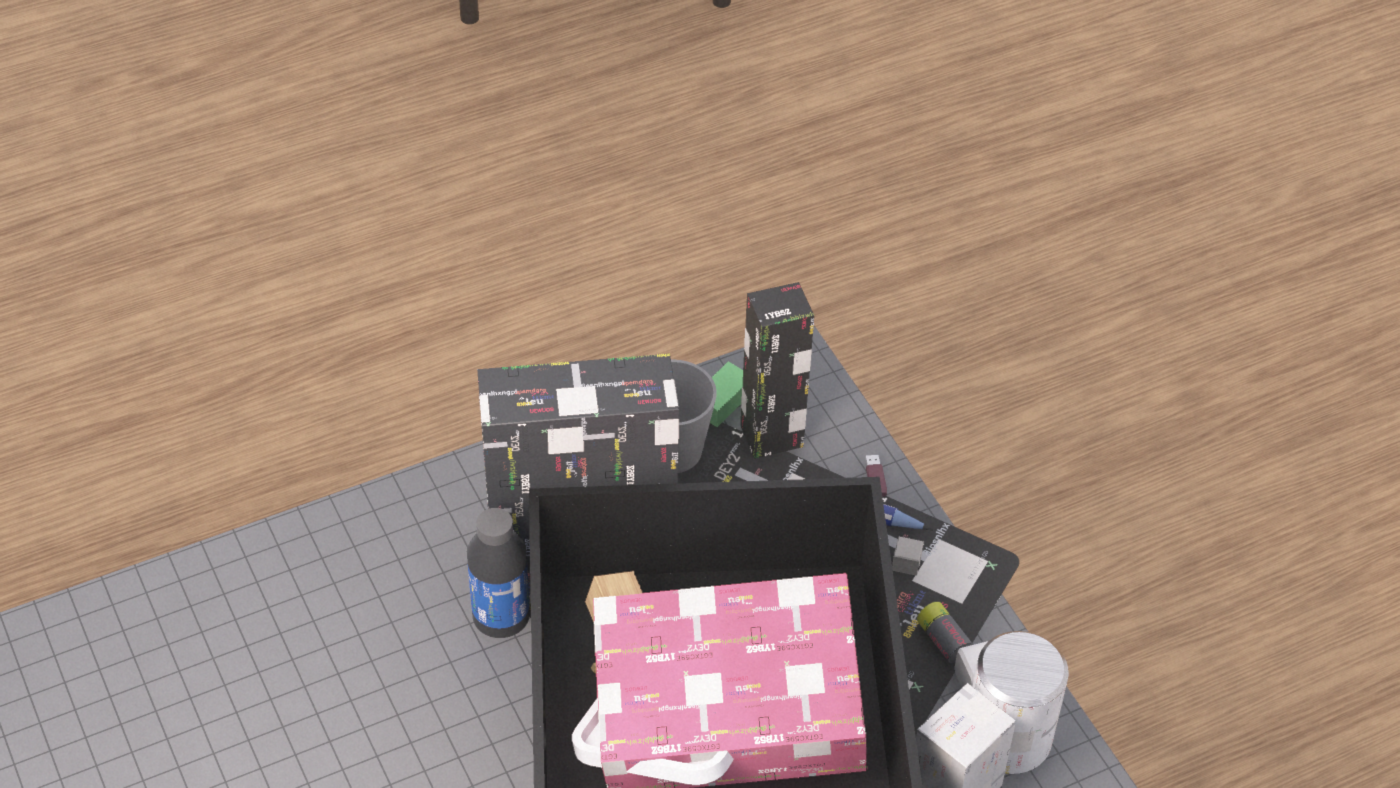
[request] How far off is the can seen at (1024,692) from whoever took this picture? Use metres. A rough figure will do. Answer in JSON.
[reply] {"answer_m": 1.9}
[request] Could you check which is nearer to the camera, pixel (743,108) or pixel (827,528)? Answer in JSON.
[reply] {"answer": "pixel (827,528)"}
[request] Which has the lower depth value, pixel (544,23) or the cube seen at (907,556)? Answer in JSON.
[reply] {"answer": "cube seen at (907,556)"}
[request] Which is further off, pixel (923,459) or pixel (823,556)? Answer in JSON.
[reply] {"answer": "pixel (923,459)"}
[request] Pixel (644,346) and pixel (750,648): which of them is farther from the lens? Answer in JSON.
[reply] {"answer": "pixel (644,346)"}
